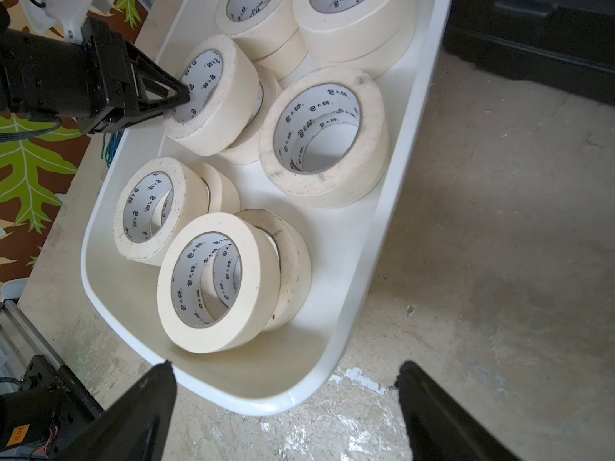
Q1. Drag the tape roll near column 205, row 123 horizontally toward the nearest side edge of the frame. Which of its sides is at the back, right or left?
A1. right

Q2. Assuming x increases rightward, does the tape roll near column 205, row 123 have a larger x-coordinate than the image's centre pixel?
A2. no

